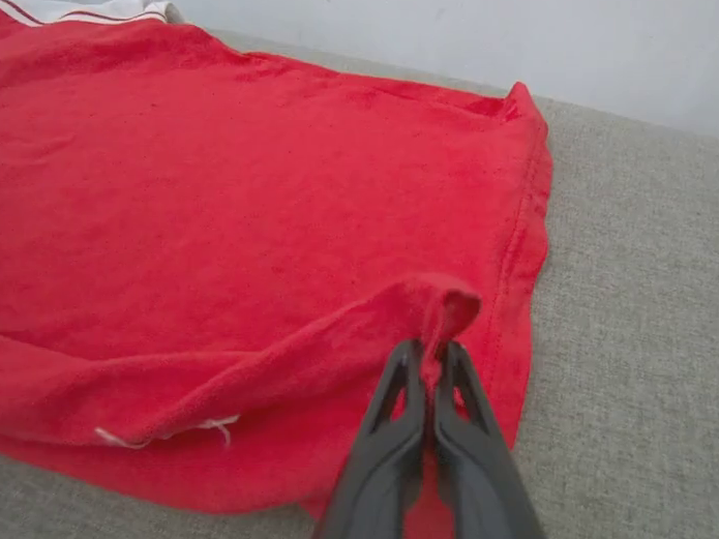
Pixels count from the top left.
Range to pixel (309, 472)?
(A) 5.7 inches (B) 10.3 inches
A

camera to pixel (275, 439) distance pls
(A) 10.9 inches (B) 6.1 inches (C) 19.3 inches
B

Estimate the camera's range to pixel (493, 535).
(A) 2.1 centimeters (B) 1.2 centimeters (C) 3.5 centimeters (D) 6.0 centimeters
D

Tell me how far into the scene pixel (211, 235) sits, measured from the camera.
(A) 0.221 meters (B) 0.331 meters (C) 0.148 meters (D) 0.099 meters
A

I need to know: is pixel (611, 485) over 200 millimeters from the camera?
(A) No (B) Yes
A

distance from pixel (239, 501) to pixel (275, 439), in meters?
0.019 meters

